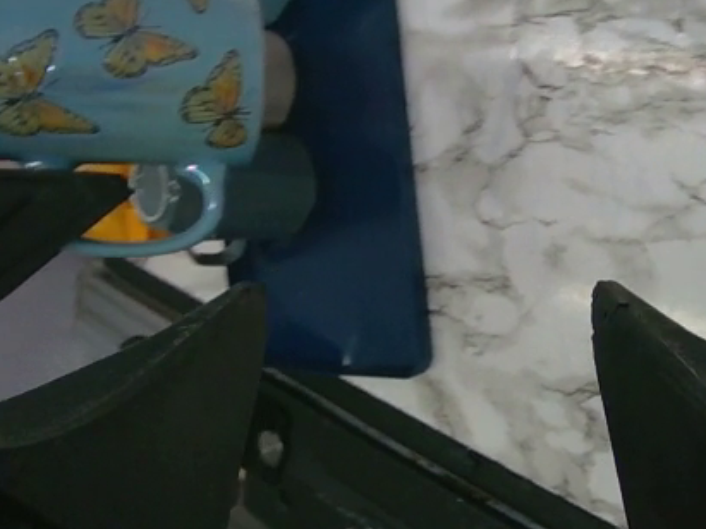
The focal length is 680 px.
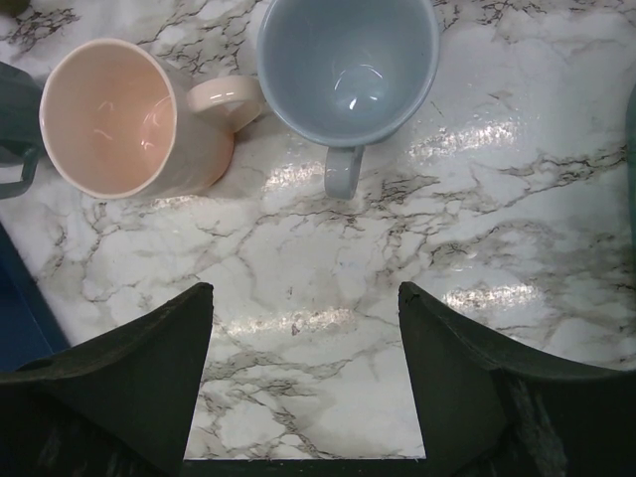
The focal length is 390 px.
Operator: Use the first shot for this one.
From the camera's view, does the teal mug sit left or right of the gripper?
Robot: Left
